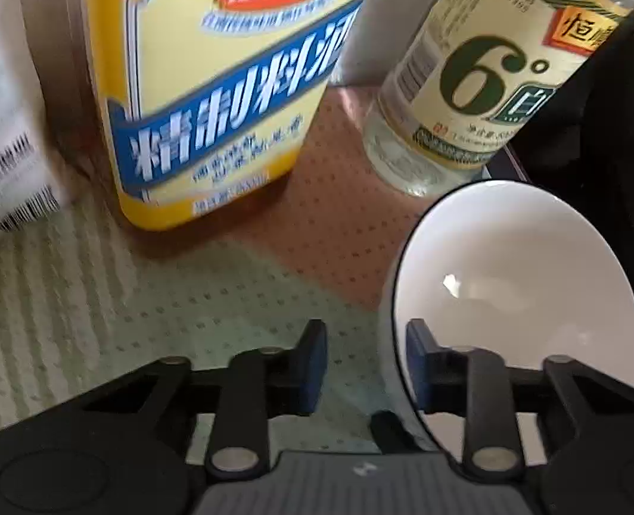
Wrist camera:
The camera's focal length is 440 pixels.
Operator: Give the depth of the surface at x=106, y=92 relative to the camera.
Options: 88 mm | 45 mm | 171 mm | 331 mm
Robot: 88 mm
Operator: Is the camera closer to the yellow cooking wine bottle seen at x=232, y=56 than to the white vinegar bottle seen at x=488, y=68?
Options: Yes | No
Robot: Yes
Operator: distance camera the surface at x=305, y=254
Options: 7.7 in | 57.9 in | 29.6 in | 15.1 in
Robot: 7.7 in
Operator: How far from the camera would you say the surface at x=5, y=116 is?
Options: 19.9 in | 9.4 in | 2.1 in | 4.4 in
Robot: 4.4 in
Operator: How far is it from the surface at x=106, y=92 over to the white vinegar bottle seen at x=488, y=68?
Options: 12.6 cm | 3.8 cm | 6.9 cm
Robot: 12.6 cm
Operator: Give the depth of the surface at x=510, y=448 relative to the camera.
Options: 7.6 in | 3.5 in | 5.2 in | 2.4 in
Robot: 2.4 in
